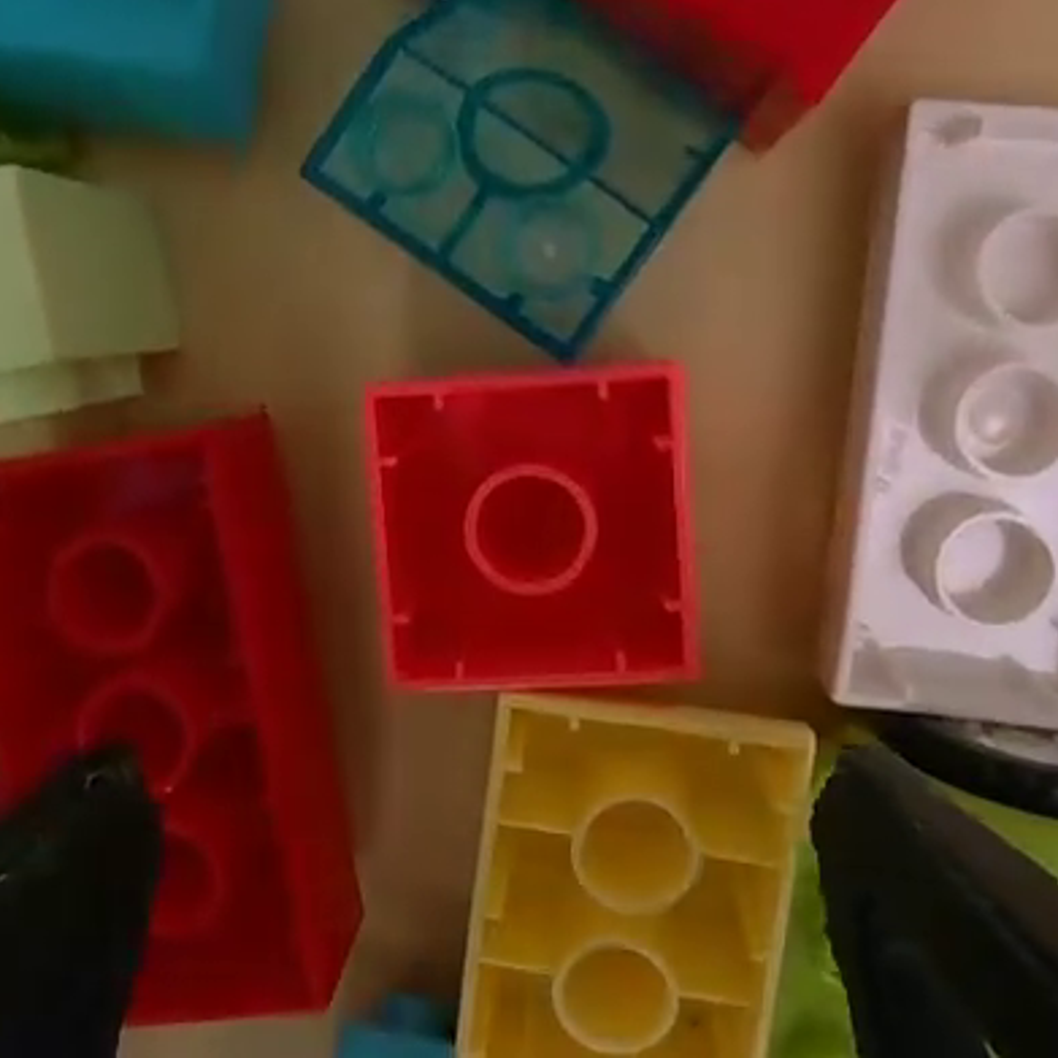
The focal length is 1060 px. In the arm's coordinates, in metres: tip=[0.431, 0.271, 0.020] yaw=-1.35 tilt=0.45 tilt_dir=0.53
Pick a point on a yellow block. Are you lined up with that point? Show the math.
Yellow block: at (642, 829)
Going straight down, the gripper lands at: (504, 737)
Gap right in the image ≈ 0.015 m
Gap up in the image ≈ -0.011 m
Image right, in the arm's axes = (cos(yaw), sin(yaw)) = (cos(-1.35), sin(-1.35)) = (0.219, -0.976)
Image up, in the arm's axes = (-sin(yaw), cos(yaw)) = (0.976, 0.219)
Move = gap right * image right + gap up * image up = 0.015 * (0.219, -0.976) + (-0.011) * (0.976, 0.219) = (-0.007, -0.017) m
Target = tip + move = (0.431, 0.271) + (-0.007, -0.017) = (0.424, 0.254) m
Distance to move = sqrt((-0.007)^2 + (-0.017)^2) = 0.018 m
Lined up (within 0.02 m)? 0.018 < 0.02, so yes
